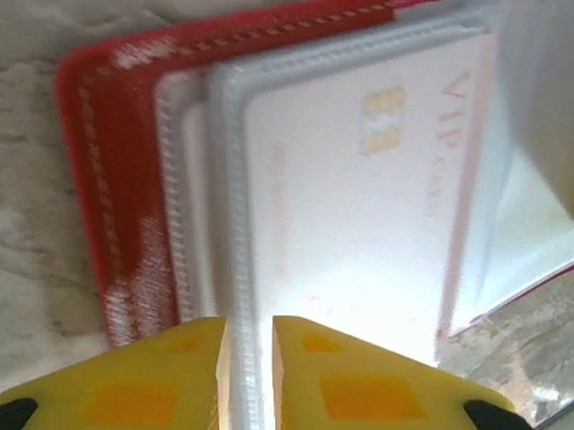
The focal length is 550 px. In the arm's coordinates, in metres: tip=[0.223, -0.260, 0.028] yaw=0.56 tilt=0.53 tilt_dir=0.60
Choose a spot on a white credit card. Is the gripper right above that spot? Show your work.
White credit card: pixel (348, 182)
Going straight down, the gripper lands at: (221, 309)
Offset right in the image: about 0.027 m
Offset up in the image: about 0.021 m
Image right, in the arm's axes = (cos(yaw), sin(yaw)) = (cos(0.56), sin(0.56)) = (0.847, 0.531)
Image up, in the arm's axes = (-sin(yaw), cos(yaw)) = (-0.531, 0.847)
Move = offset right * image right + offset up * image up = 0.027 * (0.847, 0.531) + 0.021 * (-0.531, 0.847) = (0.012, 0.032) m
Target = tip + move = (0.223, -0.260) + (0.012, 0.032) = (0.235, -0.228) m
Length of the move = sqrt(0.012^2 + 0.032^2) = 0.034 m
Lined up (within 0.02 m)? 0.034 >= 0.02, so no
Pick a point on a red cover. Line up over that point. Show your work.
Red cover: pixel (99, 182)
Going straight down, the gripper lands at: (221, 309)
Offset right in the image: about -0.019 m
Offset up in the image: about 0.031 m
Image right, in the arm's axes = (cos(yaw), sin(yaw)) = (cos(0.56), sin(0.56)) = (0.847, 0.531)
Image up, in the arm's axes = (-sin(yaw), cos(yaw)) = (-0.531, 0.847)
Move = offset right * image right + offset up * image up = -0.019 * (0.847, 0.531) + 0.031 * (-0.531, 0.847) = (-0.033, 0.016) m
Target = tip + move = (0.223, -0.260) + (-0.033, 0.016) = (0.190, -0.244) m
Length of the move = sqrt((-0.033)^2 + 0.016^2) = 0.037 m
Already lined up (within 0.02 m)? 0.037 >= 0.02, so no
